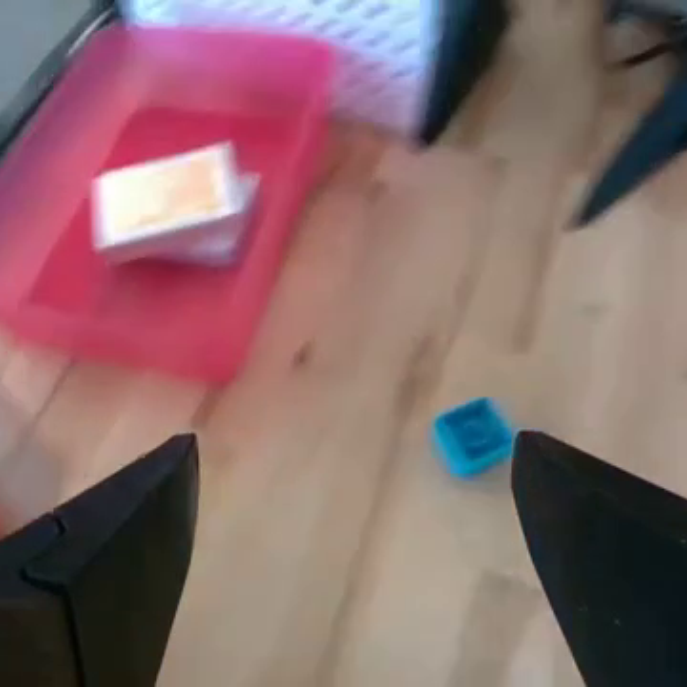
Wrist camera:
Operator: Determine the physical width of the blue brick at [474, 437]. Report lengths in centimetres.
Robot: 4.0cm
